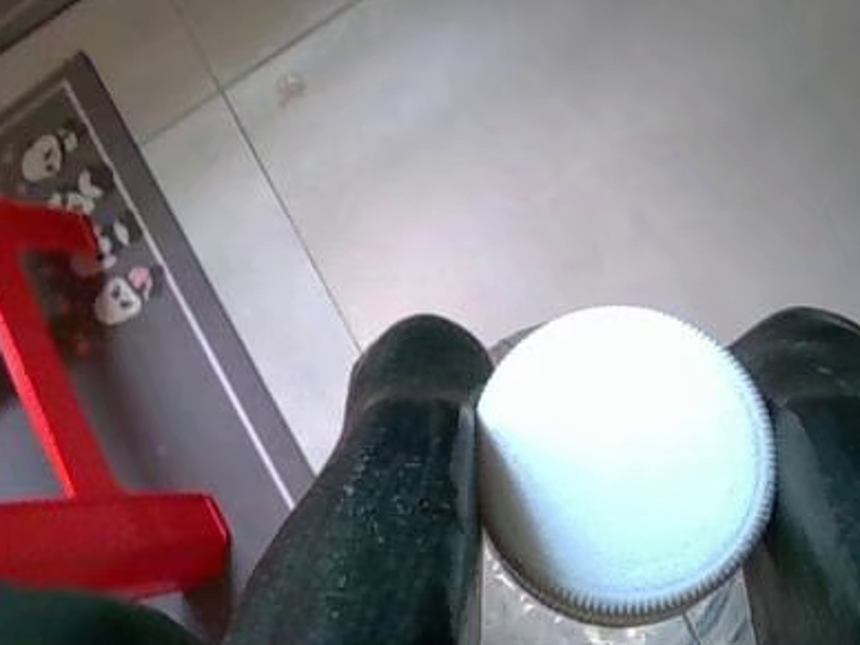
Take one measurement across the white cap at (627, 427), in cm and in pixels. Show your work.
Physical size ≈ 2.8 cm
Edge pixels: (627, 309), (627, 623)
Size in pixels = 623 − 309 = 314 px
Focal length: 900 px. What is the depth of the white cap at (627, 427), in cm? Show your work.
Depth = focal length × physical size ÷ size in pixels = 900 × 2.8 ÷ 314 = 8.0 cm
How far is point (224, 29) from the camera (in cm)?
79.0
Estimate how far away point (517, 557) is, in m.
0.08
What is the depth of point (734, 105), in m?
0.69
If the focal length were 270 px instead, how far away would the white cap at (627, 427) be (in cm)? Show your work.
Depth = focal length × physical size ÷ size in pixels = 270 × 2.8 ÷ 314 = 2.4 cm
